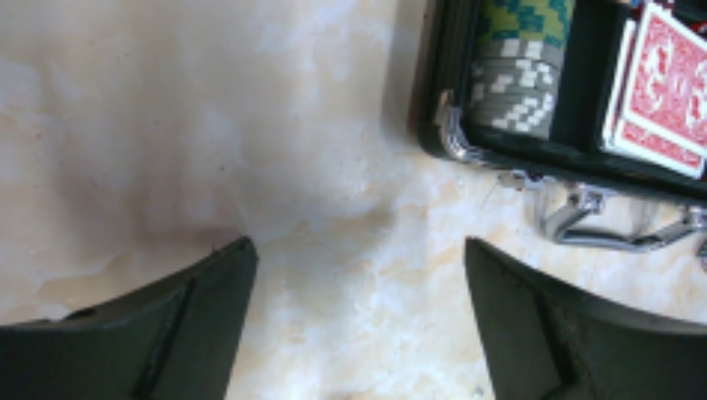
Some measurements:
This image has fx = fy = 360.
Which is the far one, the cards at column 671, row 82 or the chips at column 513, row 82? the cards
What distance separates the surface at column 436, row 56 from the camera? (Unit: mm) 162 millimeters
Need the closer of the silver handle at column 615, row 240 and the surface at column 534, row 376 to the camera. the surface at column 534, row 376
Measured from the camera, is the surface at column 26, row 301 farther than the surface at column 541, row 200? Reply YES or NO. NO
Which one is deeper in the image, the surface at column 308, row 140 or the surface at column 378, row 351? the surface at column 378, row 351
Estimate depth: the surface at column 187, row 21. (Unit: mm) 136 millimeters
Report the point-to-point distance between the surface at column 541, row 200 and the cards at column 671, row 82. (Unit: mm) 94 millimeters
